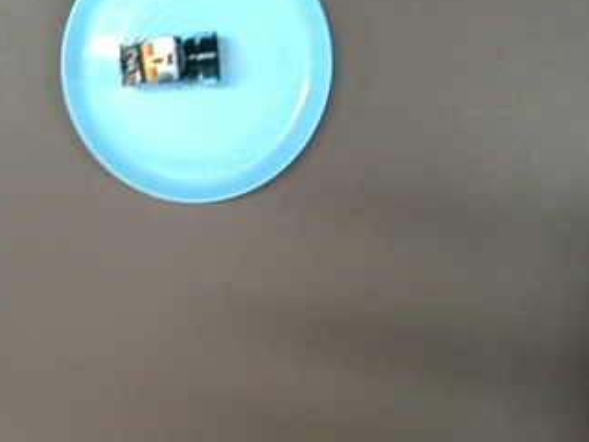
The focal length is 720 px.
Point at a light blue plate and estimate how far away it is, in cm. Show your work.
Location: (194, 142)
Opposite edges: (61, 62), (332, 62)
Span in pixels = 332 − 61 = 271 px
Actual span ≈ 18.6 cm
Distance = focal length × actual span / span in pixels = 720 × 18.6 / 271 = 49.4 cm
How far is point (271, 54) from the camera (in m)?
0.50
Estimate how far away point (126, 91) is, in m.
0.51
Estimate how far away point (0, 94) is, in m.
0.52
